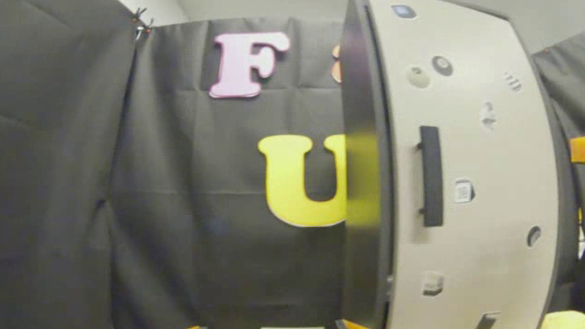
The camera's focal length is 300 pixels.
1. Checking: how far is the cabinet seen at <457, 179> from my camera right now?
Looks like 40.8 centimeters.
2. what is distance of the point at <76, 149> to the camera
I'd say 72.6 centimeters.
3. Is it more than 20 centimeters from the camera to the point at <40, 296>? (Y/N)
Y
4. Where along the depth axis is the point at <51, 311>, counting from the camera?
Close to 49.9 centimeters.
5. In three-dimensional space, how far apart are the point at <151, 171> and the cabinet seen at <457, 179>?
It comes to 88.6 centimeters.
